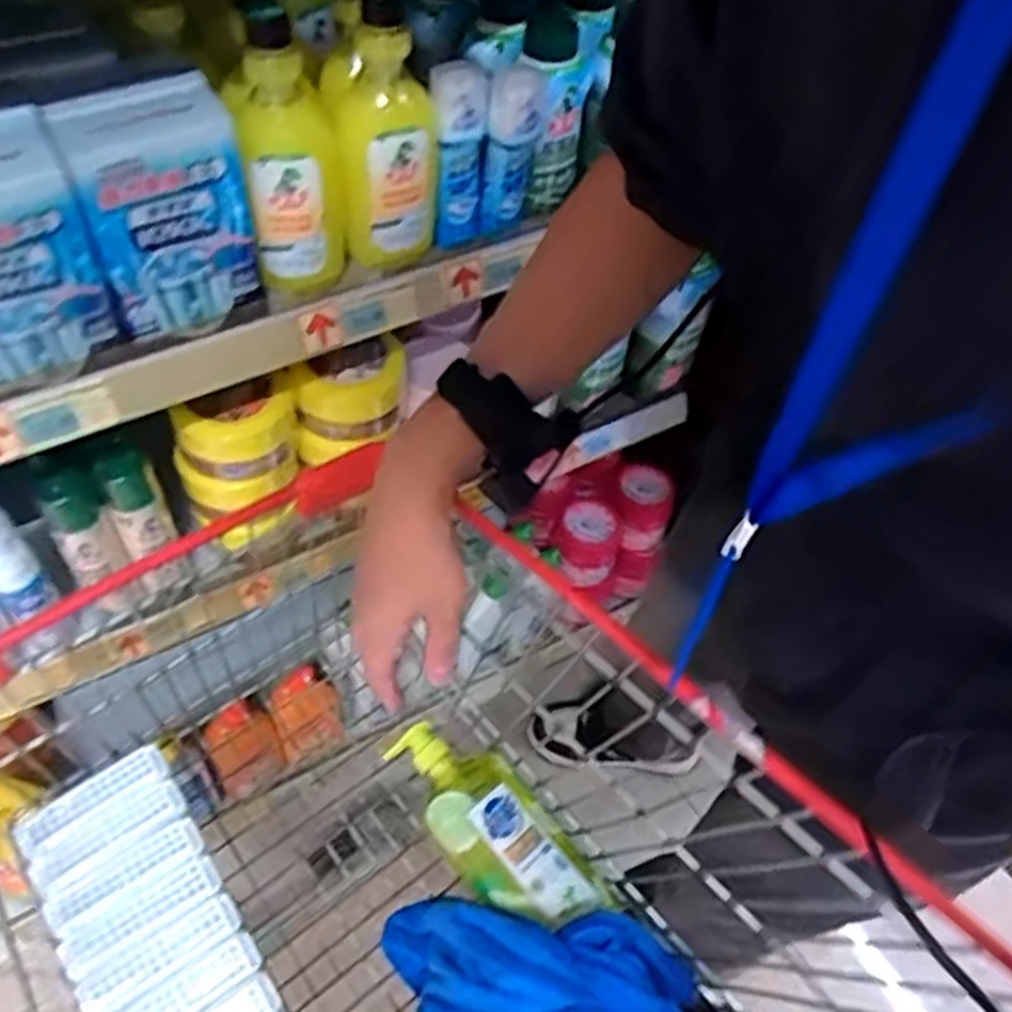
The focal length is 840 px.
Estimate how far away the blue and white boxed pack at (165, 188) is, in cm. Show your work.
Edges: (89, 92), (184, 332)
True size: about 18.6 cm
Apparent size = sqrt((184 - 89)^2 + (332 - 92)^2) = 258 px
Distance = focal length * true size / apparent size = 840 * 18.6 / 258 = 60.6 cm
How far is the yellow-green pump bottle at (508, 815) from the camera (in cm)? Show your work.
Edges: (408, 727), (568, 921)
True size: about 22.8 cm
Apparent size = sqrt((568 - 408)^2 + (921 - 727)^2) = 251 px
Distance = focal length * true size / apparent size = 840 * 22.8 / 251 = 76.3 cm
